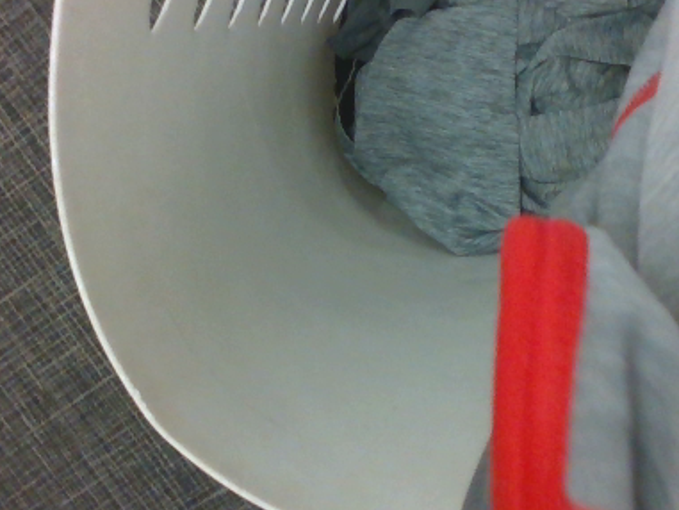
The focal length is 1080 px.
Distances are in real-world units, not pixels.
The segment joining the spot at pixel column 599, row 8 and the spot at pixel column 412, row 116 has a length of 16 cm.
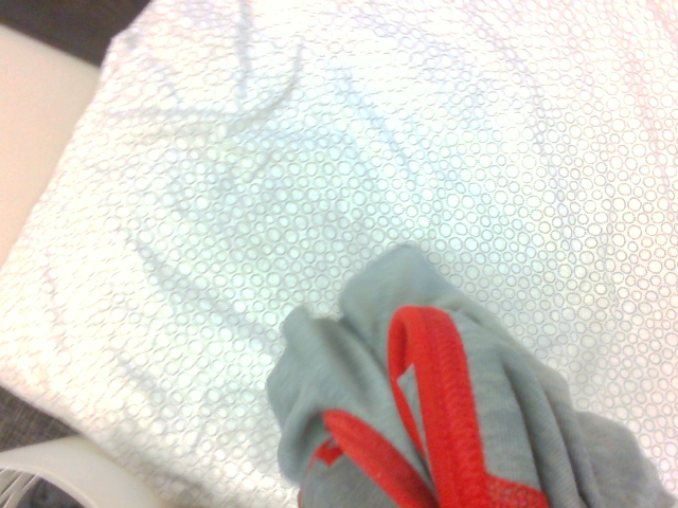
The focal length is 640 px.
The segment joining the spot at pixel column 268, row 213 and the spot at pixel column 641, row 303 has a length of 22 cm.
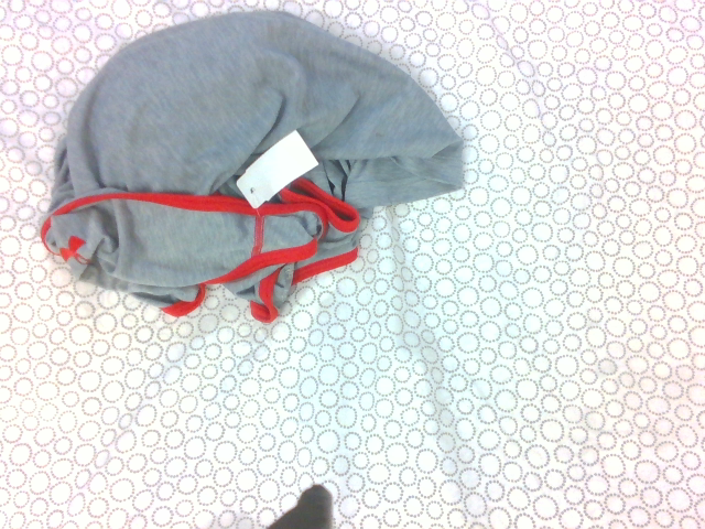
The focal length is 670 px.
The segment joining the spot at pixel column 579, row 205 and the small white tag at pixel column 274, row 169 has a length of 20 cm.
